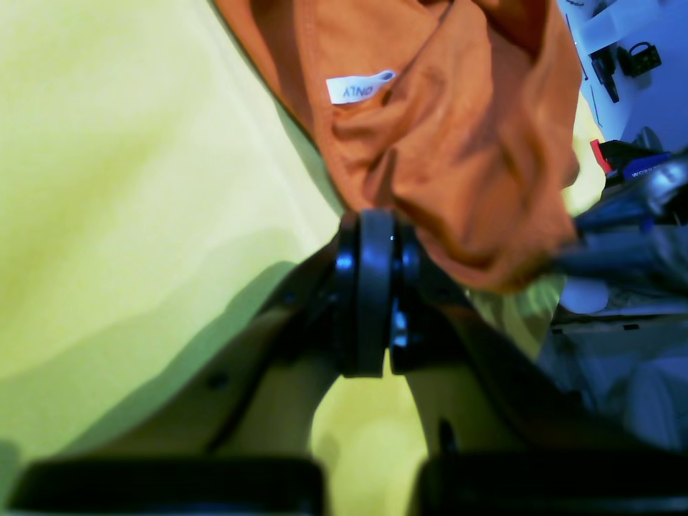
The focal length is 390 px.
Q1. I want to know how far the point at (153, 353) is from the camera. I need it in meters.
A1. Maybe 0.111 meters.

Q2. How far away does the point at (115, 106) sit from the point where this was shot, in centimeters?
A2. The point at (115, 106) sits about 12.0 centimeters away.

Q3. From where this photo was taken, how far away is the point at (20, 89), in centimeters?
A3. The camera is 10.5 centimeters from the point at (20, 89).

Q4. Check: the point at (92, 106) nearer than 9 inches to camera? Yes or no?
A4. yes

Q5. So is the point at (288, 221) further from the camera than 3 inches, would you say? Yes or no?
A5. yes

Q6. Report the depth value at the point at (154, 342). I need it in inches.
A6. Its depth is about 4.4 inches.

